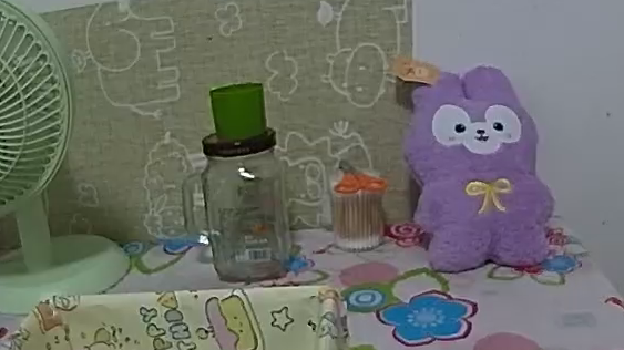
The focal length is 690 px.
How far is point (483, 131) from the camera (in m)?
0.66
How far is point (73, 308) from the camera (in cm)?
41.0
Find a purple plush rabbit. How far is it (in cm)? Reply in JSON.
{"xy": [470, 137], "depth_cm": 65.6}
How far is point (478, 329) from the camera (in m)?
0.54
